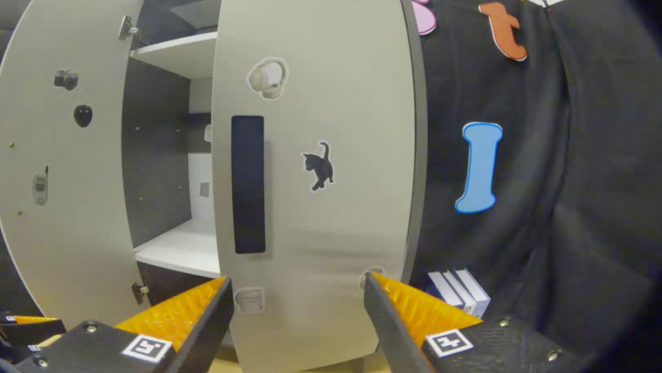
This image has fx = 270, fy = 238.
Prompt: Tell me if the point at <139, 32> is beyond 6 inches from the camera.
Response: Yes

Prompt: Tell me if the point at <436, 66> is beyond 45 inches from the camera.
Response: No

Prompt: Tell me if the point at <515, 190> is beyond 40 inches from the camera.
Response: No

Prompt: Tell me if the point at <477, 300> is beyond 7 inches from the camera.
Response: Yes

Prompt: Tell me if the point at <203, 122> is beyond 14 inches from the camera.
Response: Yes

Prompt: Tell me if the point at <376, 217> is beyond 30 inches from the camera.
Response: No

